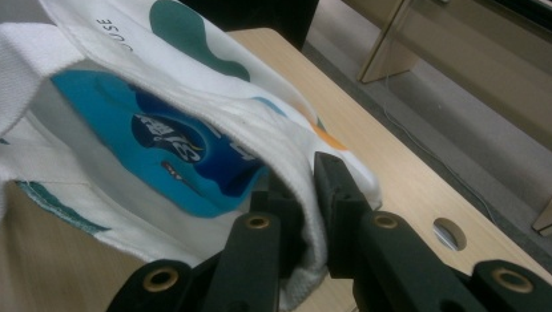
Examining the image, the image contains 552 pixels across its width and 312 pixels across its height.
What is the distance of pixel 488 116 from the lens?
6.178ft

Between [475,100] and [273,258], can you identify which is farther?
[475,100]

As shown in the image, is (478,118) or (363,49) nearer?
(478,118)

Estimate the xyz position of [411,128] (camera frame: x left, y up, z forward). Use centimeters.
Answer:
(-76.1, 15.7, 161.5)

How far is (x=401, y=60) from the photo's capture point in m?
1.81

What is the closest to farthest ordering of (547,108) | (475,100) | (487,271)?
(487,271) < (547,108) < (475,100)

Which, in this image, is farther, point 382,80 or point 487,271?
point 382,80

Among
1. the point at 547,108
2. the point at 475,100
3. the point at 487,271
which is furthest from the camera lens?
the point at 475,100

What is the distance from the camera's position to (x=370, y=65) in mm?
1690

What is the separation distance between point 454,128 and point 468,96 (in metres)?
0.46

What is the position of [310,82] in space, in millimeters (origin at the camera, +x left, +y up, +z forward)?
(-66, 140, 554)

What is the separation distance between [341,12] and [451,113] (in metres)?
1.24

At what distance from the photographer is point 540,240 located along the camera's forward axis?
4.261 ft

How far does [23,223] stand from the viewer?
0.28 metres

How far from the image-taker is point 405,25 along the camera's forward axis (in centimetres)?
144.8

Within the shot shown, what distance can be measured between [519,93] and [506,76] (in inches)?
3.45

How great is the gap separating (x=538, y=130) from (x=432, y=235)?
3.877 feet

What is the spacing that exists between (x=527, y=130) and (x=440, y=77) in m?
0.99

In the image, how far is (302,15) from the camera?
131.1cm

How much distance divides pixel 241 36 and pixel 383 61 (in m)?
1.35

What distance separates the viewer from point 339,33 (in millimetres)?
2136

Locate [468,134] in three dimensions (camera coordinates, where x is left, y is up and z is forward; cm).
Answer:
(-114.0, 12.6, 169.5)

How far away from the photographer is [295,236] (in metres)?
0.08
